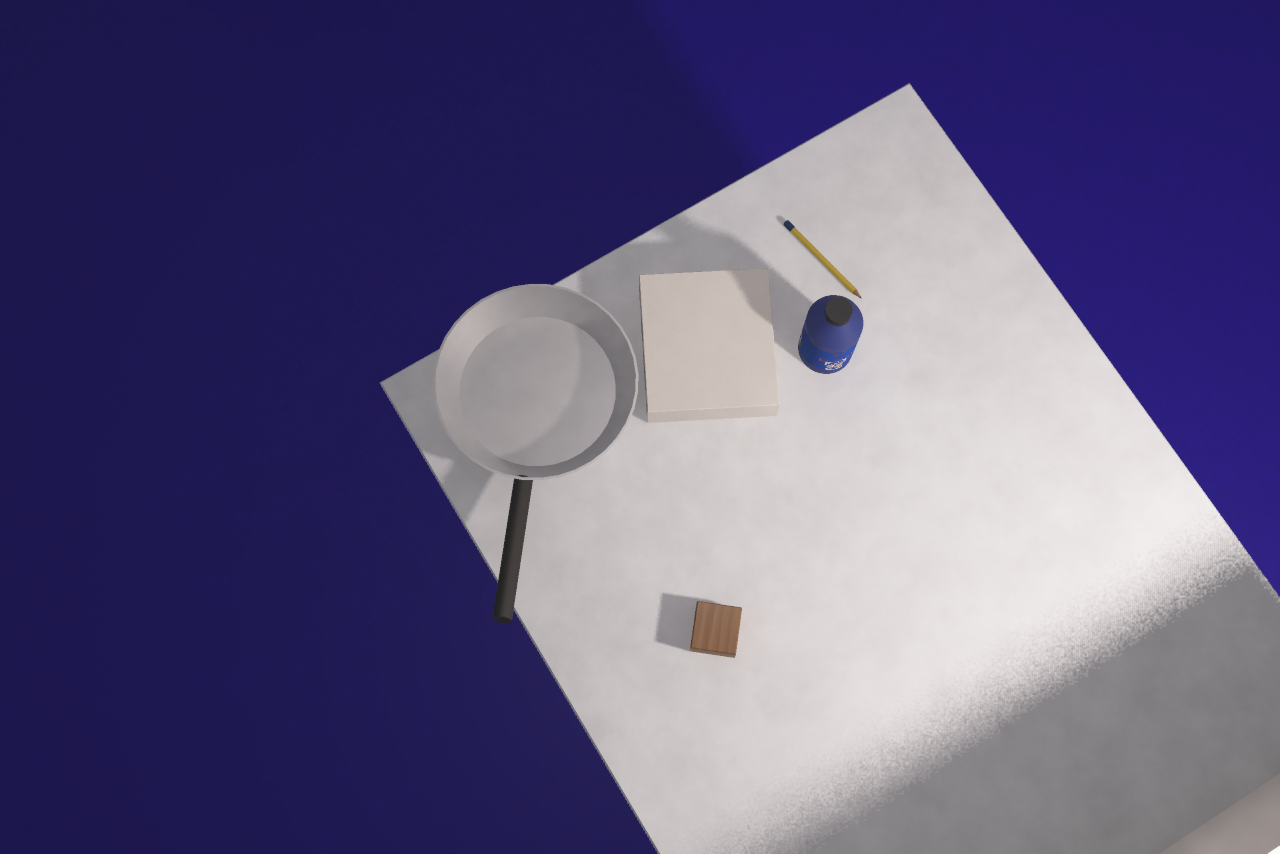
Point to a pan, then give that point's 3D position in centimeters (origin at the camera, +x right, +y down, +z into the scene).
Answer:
(533, 395), at (-12.7, -3.7, 190.9)

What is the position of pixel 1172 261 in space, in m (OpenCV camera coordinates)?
(0.910, -0.283, 2.744)

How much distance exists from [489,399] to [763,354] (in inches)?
12.94

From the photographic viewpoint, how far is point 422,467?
8.667 ft

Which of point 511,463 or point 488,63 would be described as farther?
point 488,63

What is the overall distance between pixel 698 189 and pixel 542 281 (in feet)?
1.038

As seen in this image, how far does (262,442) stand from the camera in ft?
8.701

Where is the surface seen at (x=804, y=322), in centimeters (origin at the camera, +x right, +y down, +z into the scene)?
(19.1, -12.1, 186.3)

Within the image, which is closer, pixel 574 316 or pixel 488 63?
pixel 574 316

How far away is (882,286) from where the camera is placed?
1952mm

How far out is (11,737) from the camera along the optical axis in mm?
2522

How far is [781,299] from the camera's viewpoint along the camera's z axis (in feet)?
6.387

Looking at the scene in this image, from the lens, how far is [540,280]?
2.730 meters

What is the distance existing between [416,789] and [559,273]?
2.900ft

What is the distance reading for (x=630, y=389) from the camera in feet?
6.165

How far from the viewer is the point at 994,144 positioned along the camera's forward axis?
280.1 centimetres

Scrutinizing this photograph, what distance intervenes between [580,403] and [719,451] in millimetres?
174

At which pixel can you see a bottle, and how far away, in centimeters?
(830,334), 182.0 centimeters

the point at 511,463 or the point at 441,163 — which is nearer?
the point at 511,463
